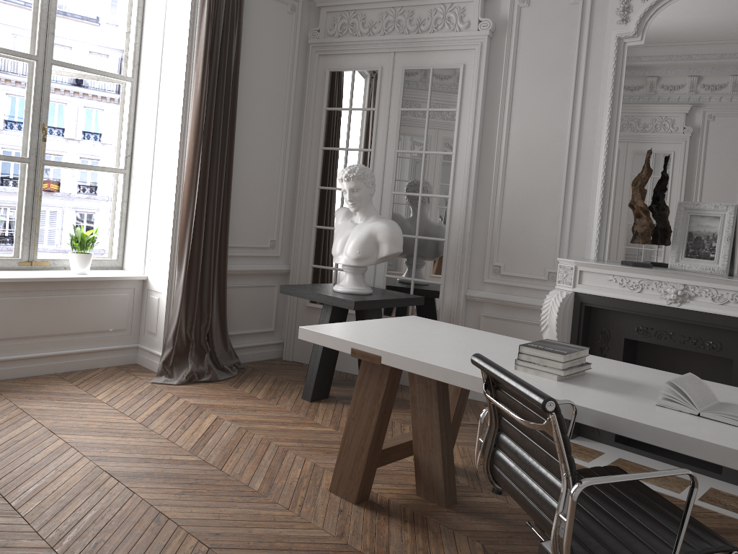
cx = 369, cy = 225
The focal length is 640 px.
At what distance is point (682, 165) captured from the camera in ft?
13.2

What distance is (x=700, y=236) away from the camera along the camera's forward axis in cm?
392

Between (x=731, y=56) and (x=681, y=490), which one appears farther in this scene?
(x=731, y=56)

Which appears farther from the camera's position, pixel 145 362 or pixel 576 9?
pixel 145 362

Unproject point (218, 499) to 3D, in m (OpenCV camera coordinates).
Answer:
(-0.67, 1.22, 2.83)

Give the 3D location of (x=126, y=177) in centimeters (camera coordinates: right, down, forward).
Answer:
(-195, -39, 512)

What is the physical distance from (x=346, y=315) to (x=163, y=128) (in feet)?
6.59

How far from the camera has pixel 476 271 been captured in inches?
190

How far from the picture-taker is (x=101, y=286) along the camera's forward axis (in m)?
4.73

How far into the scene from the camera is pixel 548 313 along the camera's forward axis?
161 inches

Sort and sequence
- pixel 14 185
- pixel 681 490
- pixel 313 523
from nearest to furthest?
1. pixel 313 523
2. pixel 681 490
3. pixel 14 185

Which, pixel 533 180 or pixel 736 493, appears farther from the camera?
pixel 533 180

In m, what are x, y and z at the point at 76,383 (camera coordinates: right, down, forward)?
(-1.98, 1.07, 4.33)

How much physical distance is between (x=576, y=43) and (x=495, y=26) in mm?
621

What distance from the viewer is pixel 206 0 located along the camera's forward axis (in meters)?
4.67

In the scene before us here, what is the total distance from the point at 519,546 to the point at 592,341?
1771mm

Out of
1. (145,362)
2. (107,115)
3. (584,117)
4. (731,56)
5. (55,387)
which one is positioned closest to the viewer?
(731,56)

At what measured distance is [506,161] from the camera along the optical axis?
475 cm

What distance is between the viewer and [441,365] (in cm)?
253

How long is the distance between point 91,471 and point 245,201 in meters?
2.60

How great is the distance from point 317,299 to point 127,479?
1.74m

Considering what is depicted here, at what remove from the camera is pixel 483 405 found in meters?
4.65

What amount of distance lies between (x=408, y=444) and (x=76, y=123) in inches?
240
